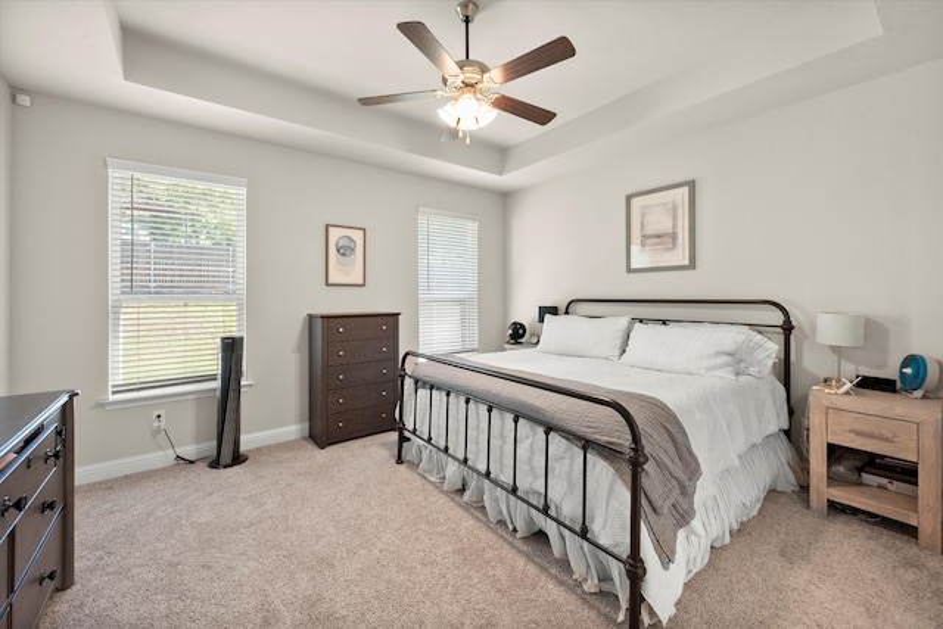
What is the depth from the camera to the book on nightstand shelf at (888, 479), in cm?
237.6
